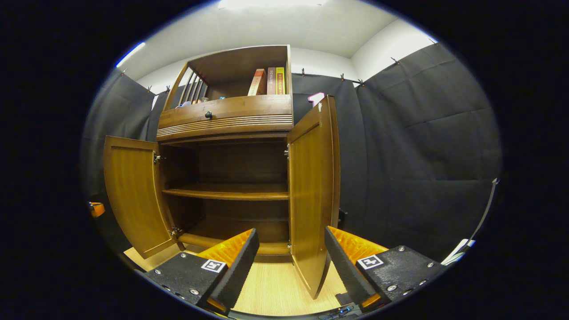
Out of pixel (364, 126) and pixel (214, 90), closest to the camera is pixel (214, 90).
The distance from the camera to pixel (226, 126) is 444 millimeters.
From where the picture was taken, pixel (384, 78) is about 726 millimeters away.
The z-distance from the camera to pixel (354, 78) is 1079 millimeters.
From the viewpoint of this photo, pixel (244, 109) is 450 millimeters away.
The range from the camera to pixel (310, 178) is 254 millimeters.
